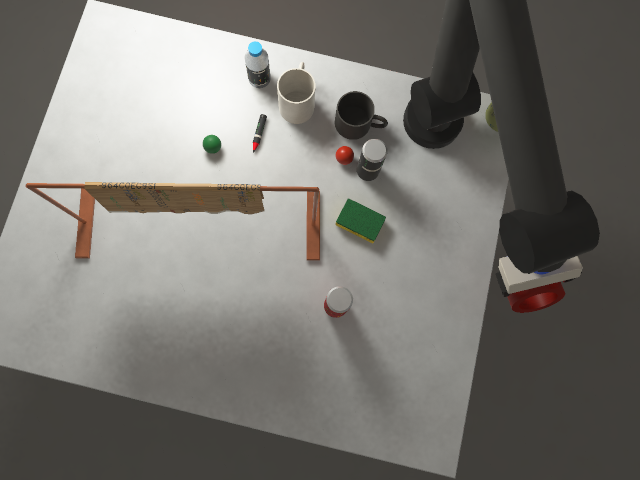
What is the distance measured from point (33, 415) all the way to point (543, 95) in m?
1.750

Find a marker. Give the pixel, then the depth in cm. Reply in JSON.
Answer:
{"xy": [259, 131], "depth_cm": 132.0}

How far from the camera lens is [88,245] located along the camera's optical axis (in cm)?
125.6

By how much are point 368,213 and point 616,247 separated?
3.874 feet

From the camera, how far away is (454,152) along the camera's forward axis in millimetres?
1343

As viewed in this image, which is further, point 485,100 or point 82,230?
point 485,100

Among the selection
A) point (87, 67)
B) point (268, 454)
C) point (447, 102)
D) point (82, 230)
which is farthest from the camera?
point (268, 454)

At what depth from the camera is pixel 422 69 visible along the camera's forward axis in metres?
2.114

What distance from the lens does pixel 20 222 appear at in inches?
50.13

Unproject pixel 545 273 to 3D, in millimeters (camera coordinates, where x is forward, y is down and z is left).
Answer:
(1018, 60, -401)

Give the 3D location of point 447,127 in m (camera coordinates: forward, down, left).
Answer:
(1.314, -0.259, -0.293)

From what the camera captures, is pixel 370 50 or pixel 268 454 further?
pixel 370 50

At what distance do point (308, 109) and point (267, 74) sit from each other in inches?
5.17

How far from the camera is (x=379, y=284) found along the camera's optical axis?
4.174 feet

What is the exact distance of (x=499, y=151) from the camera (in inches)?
53.04

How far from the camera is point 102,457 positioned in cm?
179.9

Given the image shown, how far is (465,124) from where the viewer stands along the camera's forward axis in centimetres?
135.8

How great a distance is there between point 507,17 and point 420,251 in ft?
1.859

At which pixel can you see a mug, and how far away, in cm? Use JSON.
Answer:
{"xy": [356, 114], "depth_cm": 135.0}
